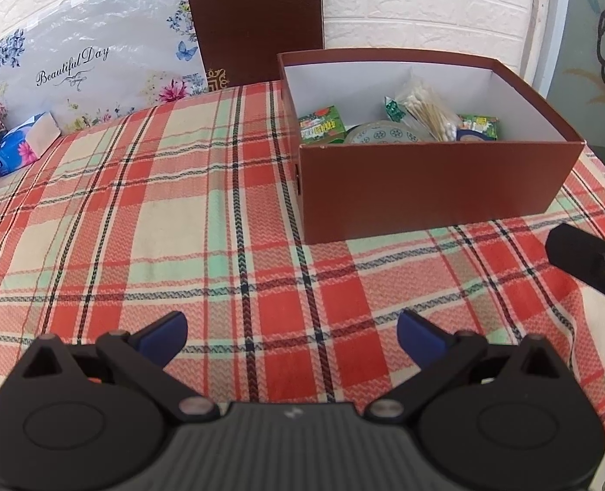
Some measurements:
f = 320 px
Operator: What's the camera's distance to the spot at pixel (333, 190) in mm?
Robot: about 227 mm
Operator: does the open reddish-brown box at (429, 183) exceed 330 mm in distance from the camera
Robot: no
Operator: how far away is the floral panel at (83, 67) from the camera in this shot
Use mm.
Robot: about 399 mm
Operator: What's the depth to the green packet at (321, 125) in mm?
Robot: about 333 mm
Operator: Work out how far the round patterned lid at (386, 135) is from the camera's viewpoint. Use mm.
Robot: about 287 mm
Operator: Farther one, the spot at pixel (421, 151) or the blue tissue pack at (24, 142)?
Robot: the blue tissue pack at (24, 142)
